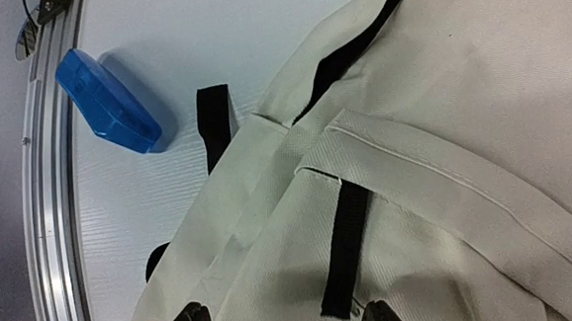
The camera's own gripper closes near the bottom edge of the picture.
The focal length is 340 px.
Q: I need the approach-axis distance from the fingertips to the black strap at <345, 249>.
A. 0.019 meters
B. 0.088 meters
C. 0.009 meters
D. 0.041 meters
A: D
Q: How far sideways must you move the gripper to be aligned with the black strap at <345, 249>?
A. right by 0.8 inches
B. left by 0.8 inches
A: A
